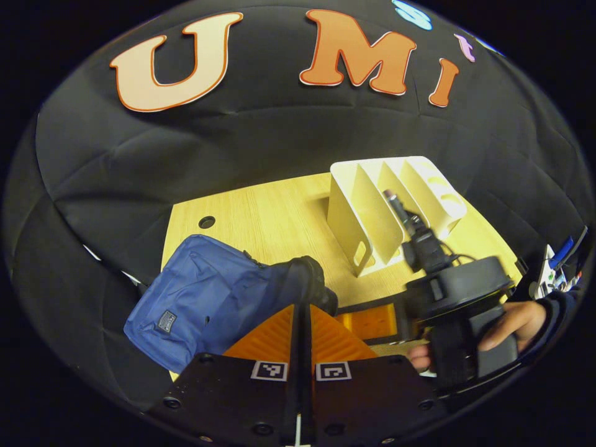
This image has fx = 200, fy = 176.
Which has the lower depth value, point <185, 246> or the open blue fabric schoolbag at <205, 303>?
open blue fabric schoolbag at <205, 303>
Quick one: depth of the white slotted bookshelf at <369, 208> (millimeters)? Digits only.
470
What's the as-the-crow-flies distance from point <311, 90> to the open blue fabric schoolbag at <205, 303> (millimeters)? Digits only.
571
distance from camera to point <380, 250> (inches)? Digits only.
17.8
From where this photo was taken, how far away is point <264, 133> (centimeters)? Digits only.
46.2
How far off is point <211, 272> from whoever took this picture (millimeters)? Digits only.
338
